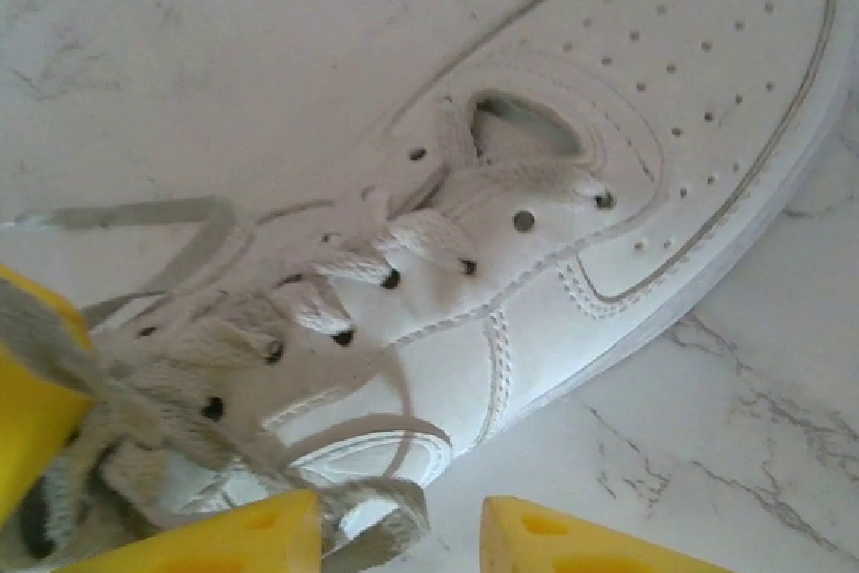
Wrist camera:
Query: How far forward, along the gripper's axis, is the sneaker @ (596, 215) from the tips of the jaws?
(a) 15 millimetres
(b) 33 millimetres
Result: (b)
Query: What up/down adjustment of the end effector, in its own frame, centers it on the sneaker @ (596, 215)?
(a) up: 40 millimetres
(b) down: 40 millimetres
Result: (a)
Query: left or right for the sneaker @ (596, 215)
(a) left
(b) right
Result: (b)
